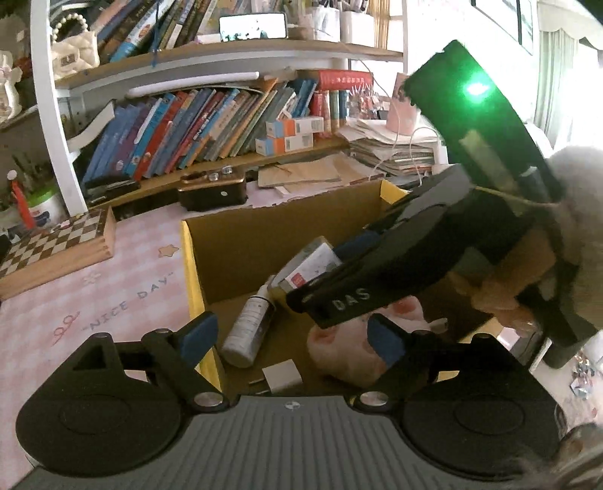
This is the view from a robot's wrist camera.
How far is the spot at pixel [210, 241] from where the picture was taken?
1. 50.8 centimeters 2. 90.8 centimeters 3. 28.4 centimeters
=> 3
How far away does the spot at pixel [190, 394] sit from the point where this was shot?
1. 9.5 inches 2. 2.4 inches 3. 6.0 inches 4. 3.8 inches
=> 2
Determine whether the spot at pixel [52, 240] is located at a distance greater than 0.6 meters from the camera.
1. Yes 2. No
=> 2
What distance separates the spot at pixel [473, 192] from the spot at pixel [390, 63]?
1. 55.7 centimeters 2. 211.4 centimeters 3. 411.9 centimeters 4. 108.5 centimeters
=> 4
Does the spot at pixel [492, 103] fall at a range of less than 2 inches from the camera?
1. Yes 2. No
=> 2
